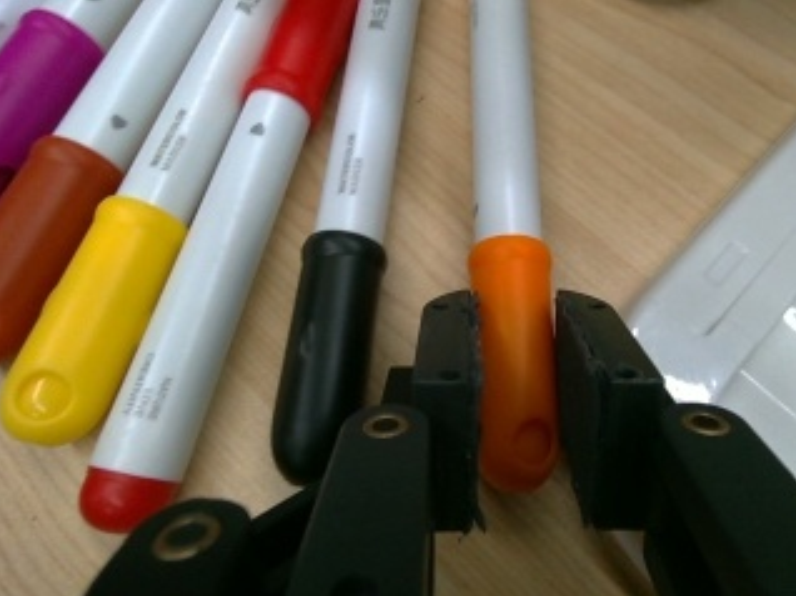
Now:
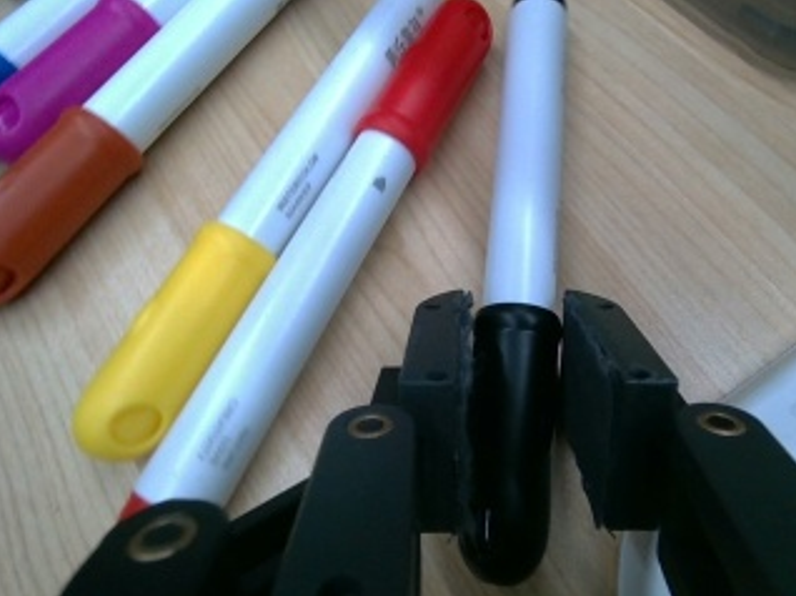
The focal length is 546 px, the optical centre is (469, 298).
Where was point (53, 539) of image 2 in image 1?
[37, 546]
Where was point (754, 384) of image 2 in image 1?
[671, 264]
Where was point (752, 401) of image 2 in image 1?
[670, 278]
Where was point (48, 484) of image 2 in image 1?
[19, 496]
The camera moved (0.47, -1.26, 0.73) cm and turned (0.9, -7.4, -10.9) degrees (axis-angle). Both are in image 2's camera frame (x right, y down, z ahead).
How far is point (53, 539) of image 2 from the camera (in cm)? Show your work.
Match in image 1: (37, 546)
Lens distortion: small
Without the rotation = (37, 546) rotated by (-0.9, 7.4, 10.9) degrees = (104, 461)
Disparity in y = 461 - 539 = -78 px
Pixels from centre = 461 - 298 = 163 px
Depth = (focal length · move down - pixels from centre · move ahead) / disparity = (546 · (-1.26) - 163 · 0.73) / (-78) = (-687.96 - 118.99) / (-78) = -806.95 / (-78) = 10.3 cm
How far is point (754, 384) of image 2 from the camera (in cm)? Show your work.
Match in image 1: (671, 264)
Lens distortion: small
Without the rotation = (671, 264) rotated by (-0.9, 7.4, 10.9) degrees = (757, 319)
Disparity in y = 319 - 384 = -65 px
Pixels from centre = 319 - 298 = 21 px
Depth = (focal length · move down - pixels from centre · move ahead) / disparity = (546 · (-1.26) - 21 · 0.73) / (-65) = (-687.96 - 15.33) / (-65) = -703.29 / (-65) = 10.8 cm
